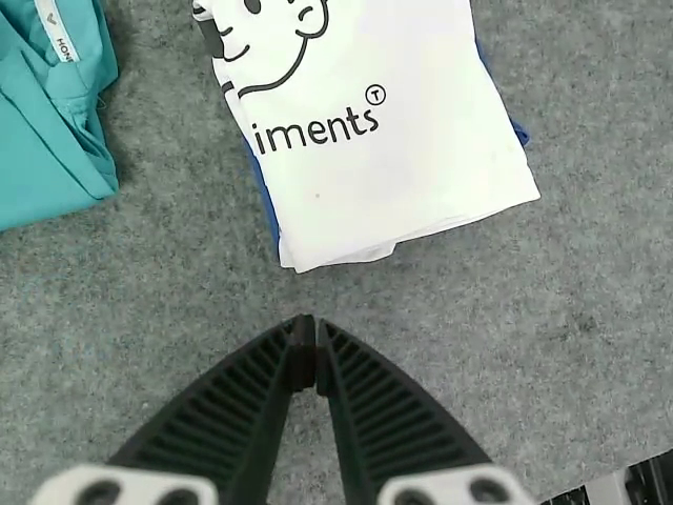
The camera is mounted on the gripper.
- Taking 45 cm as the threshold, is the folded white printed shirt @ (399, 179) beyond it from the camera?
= No.
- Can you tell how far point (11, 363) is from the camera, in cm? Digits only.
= 25.5
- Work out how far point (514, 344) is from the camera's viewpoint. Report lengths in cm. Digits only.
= 31.3
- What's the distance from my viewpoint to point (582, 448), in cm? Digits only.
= 31.9
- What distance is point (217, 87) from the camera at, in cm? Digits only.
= 28.1
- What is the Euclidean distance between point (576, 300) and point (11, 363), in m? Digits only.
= 0.345
